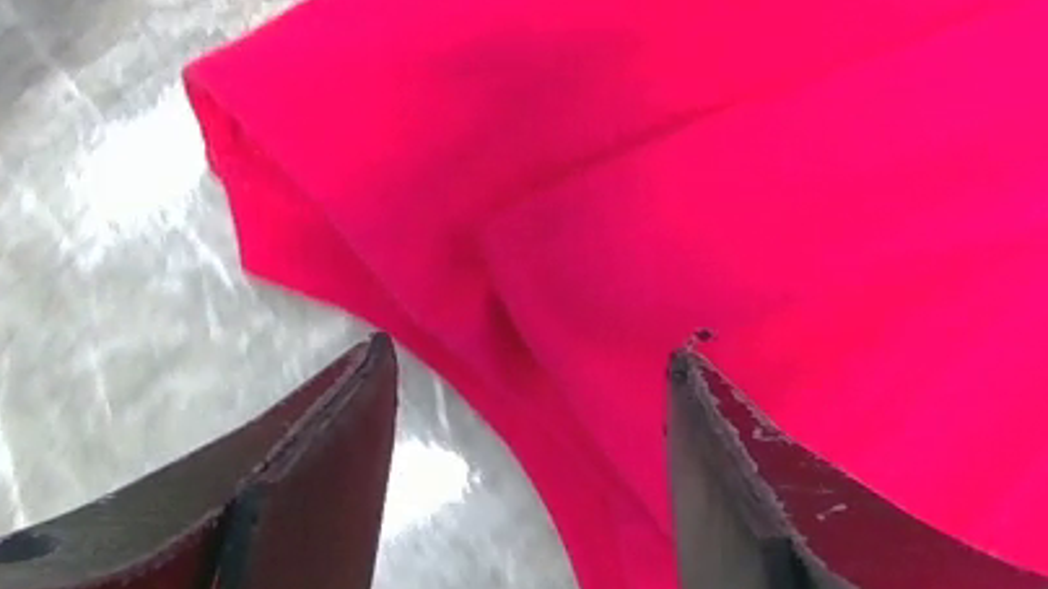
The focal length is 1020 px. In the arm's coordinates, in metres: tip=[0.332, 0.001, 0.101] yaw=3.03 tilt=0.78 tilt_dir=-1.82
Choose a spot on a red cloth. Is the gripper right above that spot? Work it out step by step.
Red cloth: at (963, 76)
Going straight down, the gripper lands at: (499, 288)
Error right in the image ≈ 0.106 m
Error up in the image ≈ 0.048 m
Image right, in the arm's axes = (cos(yaw), sin(yaw)) = (cos(3.03), sin(3.03)) = (-0.994, 0.111)
Image up, in the arm's axes = (-sin(yaw), cos(yaw)) = (-0.111, -0.994)
Move = error right · image right + error up · image up = 0.106 · (-0.994, 0.111) + 0.048 · (-0.111, -0.994) = (-0.111, -0.036) m
Target = tip + move = (0.332, 0.001) + (-0.111, -0.036) = (0.221, -0.035) m
Distance to move = √((-0.111)² + (-0.036)²) = 0.117 m
Lined up (within 0.02 m)? 0.117 ≥ 0.02, so no
